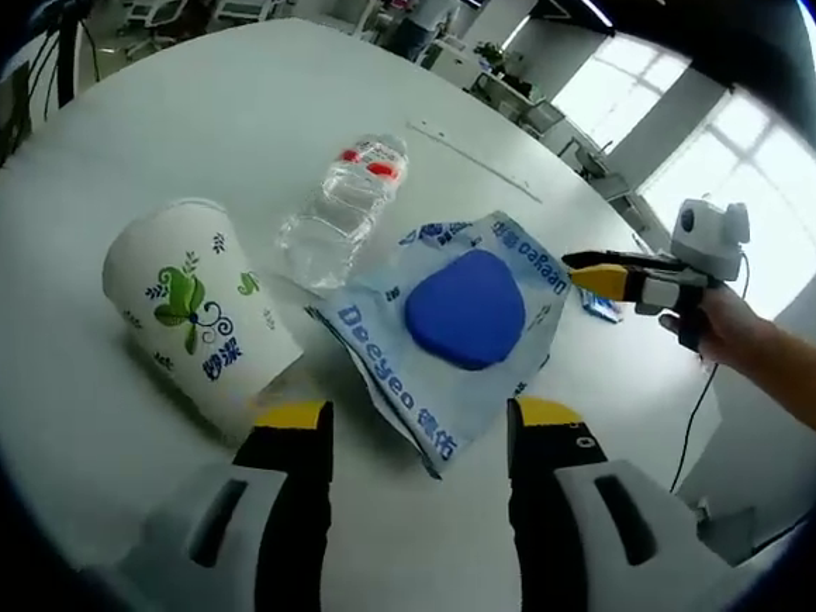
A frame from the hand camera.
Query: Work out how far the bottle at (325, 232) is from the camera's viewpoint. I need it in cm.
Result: 15.2 cm
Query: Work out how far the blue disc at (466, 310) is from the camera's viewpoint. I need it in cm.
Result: 18.7 cm
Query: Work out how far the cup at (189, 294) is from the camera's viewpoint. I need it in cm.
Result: 8.0 cm
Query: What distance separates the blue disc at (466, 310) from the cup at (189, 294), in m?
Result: 0.154 m
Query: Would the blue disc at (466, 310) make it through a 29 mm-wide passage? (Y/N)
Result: N
